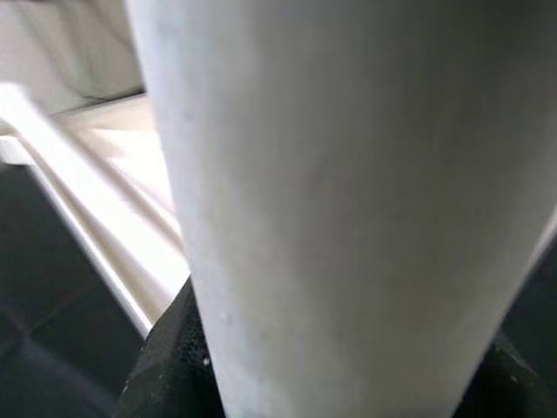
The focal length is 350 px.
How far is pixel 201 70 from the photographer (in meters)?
0.041

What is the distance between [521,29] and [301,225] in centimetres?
3.2

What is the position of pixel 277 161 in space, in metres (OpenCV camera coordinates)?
(0.000, -0.005, 0.043)

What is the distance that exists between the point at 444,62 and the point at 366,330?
0.039m

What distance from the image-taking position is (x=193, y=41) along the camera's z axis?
0.040m

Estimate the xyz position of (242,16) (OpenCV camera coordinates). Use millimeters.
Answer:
(-4, -20, 38)

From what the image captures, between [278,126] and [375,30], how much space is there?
0.014 metres

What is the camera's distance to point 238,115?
42 millimetres

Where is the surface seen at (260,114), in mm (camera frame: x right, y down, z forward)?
(-2, -11, 41)

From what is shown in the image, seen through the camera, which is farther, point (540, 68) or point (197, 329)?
point (197, 329)

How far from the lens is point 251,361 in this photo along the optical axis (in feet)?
0.203

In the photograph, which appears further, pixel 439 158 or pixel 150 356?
pixel 150 356

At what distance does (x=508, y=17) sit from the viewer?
0.119ft

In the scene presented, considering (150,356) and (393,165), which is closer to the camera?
(393,165)

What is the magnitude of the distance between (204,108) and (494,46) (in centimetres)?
3.3

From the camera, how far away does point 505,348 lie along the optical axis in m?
0.066

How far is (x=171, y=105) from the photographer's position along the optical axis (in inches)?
1.77

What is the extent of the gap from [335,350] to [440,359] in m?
0.019

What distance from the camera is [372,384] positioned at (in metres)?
0.060

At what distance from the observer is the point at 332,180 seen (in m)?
0.043

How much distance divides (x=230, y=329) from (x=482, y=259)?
0.041m
